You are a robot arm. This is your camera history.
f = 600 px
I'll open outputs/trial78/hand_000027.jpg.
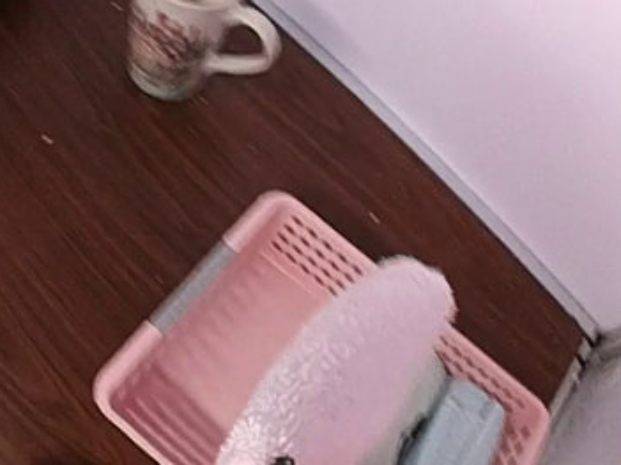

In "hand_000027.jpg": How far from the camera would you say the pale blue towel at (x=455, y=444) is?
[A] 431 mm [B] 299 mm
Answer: A
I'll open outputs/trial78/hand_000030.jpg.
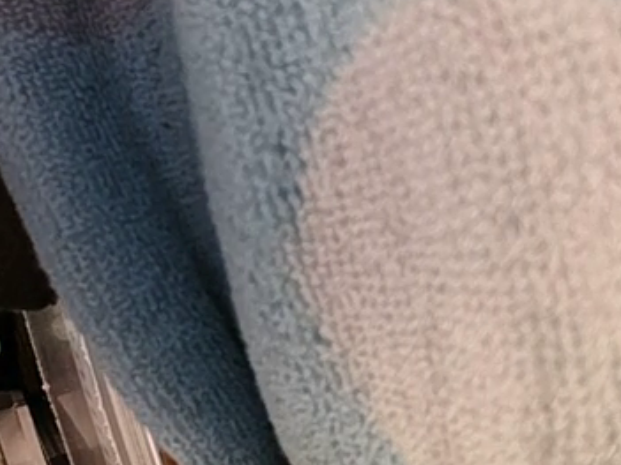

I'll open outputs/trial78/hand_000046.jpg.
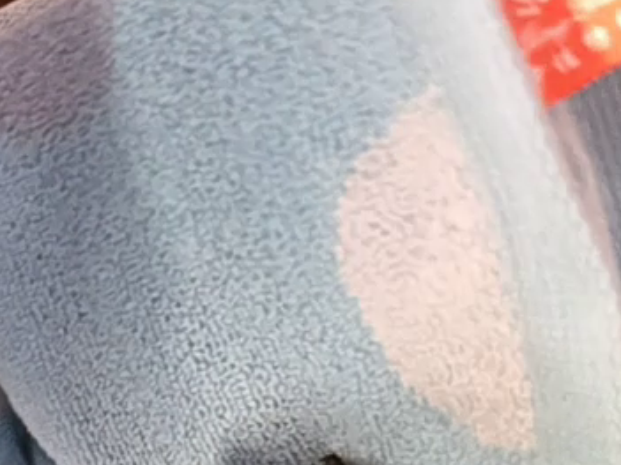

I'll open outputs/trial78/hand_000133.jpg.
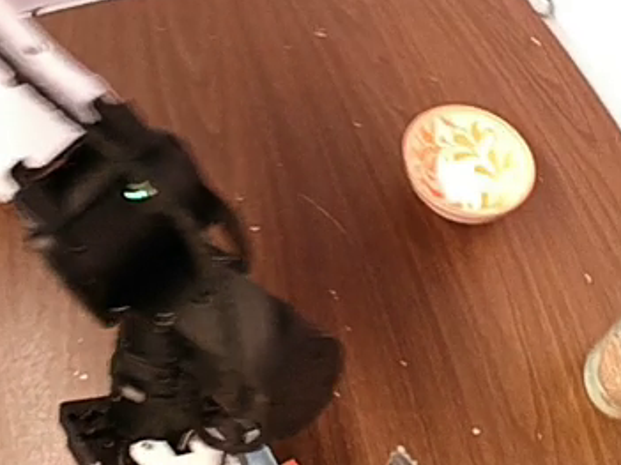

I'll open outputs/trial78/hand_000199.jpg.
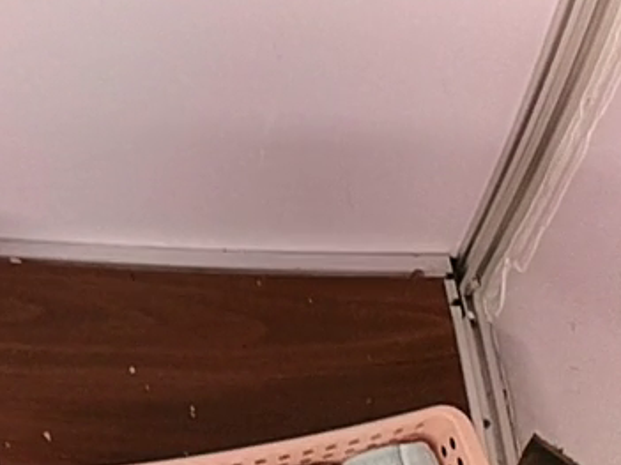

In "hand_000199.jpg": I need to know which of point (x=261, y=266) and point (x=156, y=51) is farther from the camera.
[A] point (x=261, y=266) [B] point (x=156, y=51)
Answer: A
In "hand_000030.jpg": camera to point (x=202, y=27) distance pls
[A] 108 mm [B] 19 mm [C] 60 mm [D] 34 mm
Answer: C
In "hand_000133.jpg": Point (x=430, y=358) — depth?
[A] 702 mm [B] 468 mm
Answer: B
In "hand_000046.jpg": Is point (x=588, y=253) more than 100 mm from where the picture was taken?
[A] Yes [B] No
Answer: B
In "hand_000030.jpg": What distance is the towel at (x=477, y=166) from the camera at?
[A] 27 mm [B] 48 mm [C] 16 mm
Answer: B
